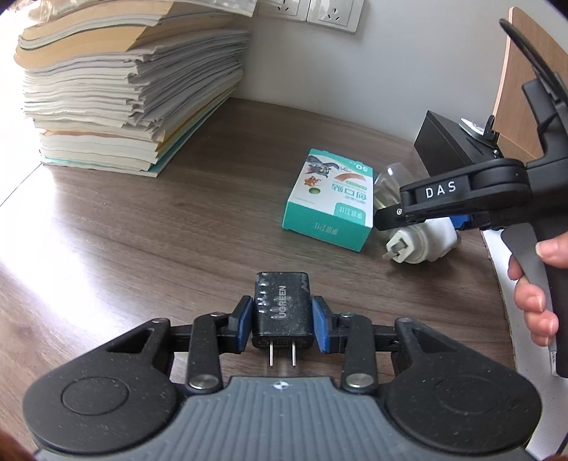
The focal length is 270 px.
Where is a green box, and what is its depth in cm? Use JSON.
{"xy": [330, 200], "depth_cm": 21.2}
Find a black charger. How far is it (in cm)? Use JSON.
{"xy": [283, 319], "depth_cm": 13.7}
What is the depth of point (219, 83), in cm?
32.2
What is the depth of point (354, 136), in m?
0.40
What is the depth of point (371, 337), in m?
0.08
